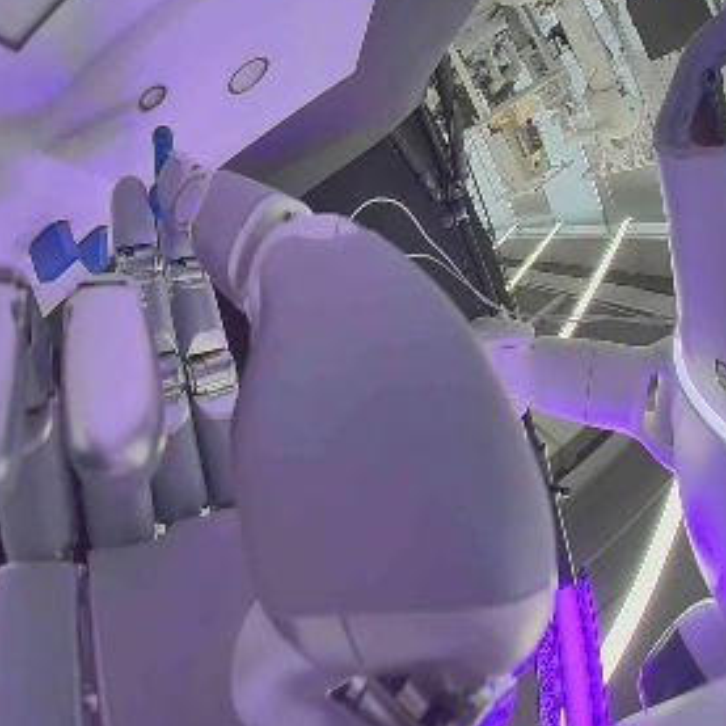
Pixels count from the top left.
<question>What's the depth of the spot at <51, 182> in this frame?</question>
<answer>9.9 centimetres</answer>
<question>What's the depth of the spot at <294, 24> in this frame?</question>
<answer>13.3 centimetres</answer>
<question>What's the depth of the spot at <100, 142> in this frame?</question>
<answer>10.5 centimetres</answer>
